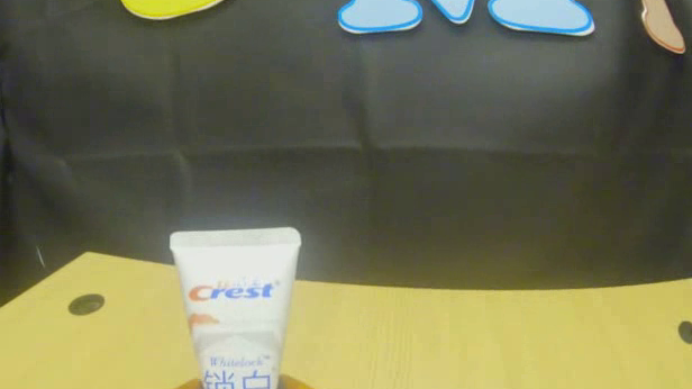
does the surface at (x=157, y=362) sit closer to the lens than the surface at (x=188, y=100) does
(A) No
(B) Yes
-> B
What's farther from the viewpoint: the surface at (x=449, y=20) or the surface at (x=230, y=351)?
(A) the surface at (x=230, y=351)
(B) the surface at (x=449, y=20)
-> B
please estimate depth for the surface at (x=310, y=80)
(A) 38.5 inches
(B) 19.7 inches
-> B
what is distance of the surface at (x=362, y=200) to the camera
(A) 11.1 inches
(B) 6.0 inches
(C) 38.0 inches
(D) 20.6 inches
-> D
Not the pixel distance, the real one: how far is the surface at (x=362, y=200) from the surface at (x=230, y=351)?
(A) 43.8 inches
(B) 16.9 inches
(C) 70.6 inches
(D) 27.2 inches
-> B
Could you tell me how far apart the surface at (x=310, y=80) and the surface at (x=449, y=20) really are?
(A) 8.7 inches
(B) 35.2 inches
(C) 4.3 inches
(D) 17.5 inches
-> A
